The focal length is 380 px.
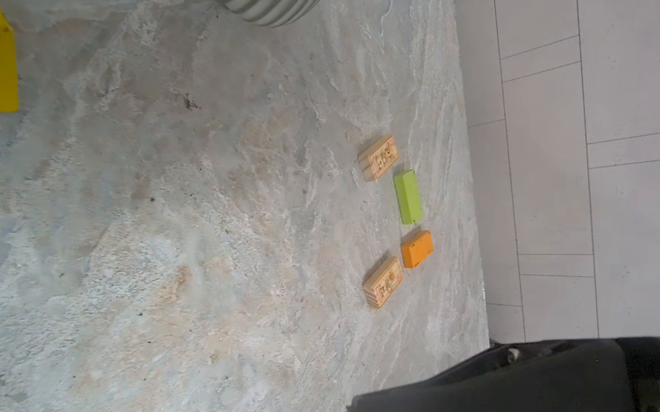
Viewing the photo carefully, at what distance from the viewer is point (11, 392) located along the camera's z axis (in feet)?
0.647

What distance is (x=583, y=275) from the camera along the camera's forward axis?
25.00 inches

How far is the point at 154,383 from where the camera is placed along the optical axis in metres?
0.248

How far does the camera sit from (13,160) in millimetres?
207

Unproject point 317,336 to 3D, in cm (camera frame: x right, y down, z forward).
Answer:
(-1.2, 11.8, 36.0)

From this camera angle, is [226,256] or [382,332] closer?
[226,256]

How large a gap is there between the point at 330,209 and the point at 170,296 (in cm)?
17.3

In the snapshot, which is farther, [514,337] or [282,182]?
[514,337]

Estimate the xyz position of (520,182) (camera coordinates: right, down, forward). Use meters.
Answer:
(0.352, -0.038, 0.683)

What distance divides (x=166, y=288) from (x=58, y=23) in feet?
0.517

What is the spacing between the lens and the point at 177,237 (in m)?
0.267

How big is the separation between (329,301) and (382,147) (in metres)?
0.172

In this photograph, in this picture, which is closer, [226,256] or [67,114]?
[67,114]

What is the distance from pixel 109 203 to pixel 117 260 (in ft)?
0.108

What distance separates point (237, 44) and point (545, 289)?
657 mm

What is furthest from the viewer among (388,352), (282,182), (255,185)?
(388,352)

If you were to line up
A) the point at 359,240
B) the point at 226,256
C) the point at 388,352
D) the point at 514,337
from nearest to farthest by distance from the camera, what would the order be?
1. the point at 226,256
2. the point at 359,240
3. the point at 388,352
4. the point at 514,337

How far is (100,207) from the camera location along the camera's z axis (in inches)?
9.24

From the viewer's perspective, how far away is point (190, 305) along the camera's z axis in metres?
0.271

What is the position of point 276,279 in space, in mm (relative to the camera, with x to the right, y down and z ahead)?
(-46, 61, 329)

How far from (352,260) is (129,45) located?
0.262 m

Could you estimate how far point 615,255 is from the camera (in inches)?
23.65

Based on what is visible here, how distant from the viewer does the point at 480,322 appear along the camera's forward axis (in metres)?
0.659
